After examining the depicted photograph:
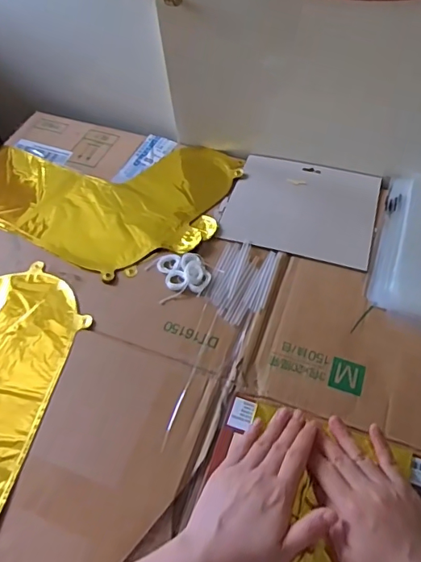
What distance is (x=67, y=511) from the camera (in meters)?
0.478

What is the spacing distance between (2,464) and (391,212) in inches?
20.63

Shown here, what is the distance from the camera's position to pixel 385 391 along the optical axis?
0.502 meters

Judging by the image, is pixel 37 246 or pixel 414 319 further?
pixel 37 246

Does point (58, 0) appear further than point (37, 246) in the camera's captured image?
Yes

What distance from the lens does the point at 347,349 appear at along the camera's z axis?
1.749ft

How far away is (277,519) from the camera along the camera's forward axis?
41.9 centimetres

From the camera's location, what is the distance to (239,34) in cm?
60.5

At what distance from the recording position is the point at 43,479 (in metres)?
0.492

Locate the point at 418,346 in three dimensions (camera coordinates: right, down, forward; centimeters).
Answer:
(22.2, 6.7, 51.6)

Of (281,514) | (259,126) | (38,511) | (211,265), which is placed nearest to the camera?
(281,514)

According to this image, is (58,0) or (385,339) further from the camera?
(58,0)

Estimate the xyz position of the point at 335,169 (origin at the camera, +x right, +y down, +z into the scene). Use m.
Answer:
(0.182, -0.163, 0.679)

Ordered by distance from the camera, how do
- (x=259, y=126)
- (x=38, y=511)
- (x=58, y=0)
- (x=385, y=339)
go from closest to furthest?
(x=38, y=511) < (x=385, y=339) < (x=259, y=126) < (x=58, y=0)

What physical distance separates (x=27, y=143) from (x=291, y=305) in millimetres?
494

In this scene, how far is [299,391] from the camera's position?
512 millimetres

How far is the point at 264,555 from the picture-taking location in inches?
16.30

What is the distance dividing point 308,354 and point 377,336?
0.257 feet

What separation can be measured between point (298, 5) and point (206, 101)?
0.180 m

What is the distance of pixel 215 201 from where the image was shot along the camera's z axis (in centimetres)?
65.9

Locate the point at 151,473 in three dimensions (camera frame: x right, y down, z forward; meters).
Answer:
(-0.055, 0.178, 0.486)

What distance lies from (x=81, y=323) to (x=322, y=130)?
1.402ft

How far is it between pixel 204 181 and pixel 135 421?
0.333m
